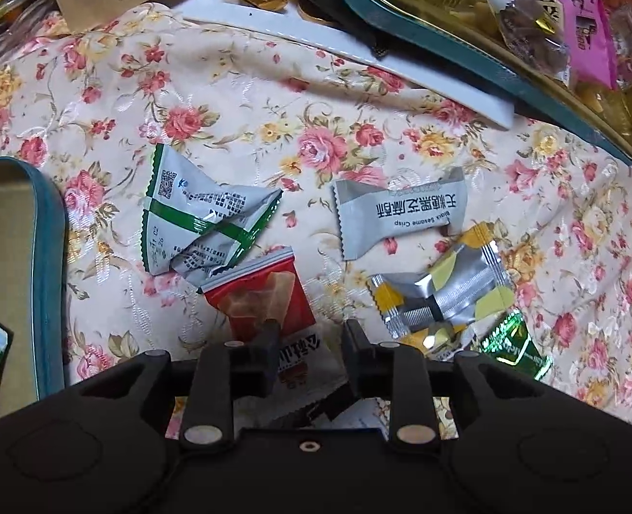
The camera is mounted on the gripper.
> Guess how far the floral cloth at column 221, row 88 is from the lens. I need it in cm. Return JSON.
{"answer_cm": 19}
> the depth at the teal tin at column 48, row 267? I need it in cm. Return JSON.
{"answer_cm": 15}
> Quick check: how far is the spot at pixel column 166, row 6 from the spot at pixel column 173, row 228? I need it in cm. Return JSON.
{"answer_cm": 16}
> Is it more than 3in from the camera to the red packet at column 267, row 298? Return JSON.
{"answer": true}
